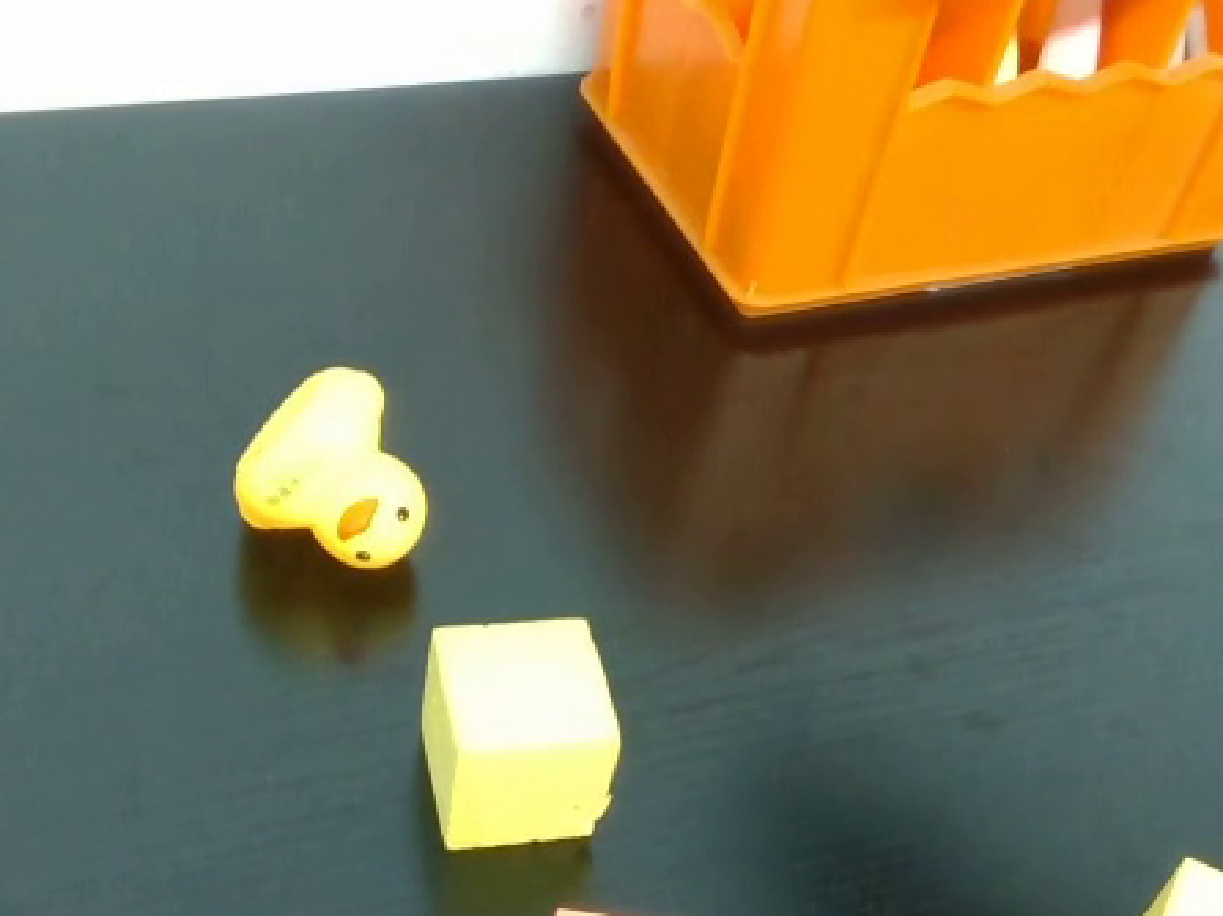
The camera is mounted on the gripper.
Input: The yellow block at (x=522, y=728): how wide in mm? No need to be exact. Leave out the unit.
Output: 44
